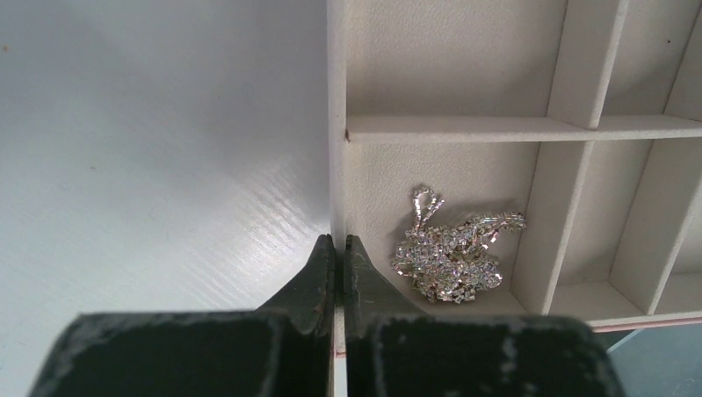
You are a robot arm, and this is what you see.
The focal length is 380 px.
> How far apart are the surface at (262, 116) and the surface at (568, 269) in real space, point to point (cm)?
16.4 cm
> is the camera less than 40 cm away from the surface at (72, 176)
yes
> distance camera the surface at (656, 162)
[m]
0.165 m
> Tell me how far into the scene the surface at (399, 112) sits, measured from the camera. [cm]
14.3 cm
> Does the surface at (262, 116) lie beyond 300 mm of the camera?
no
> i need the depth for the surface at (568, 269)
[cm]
18.7 cm
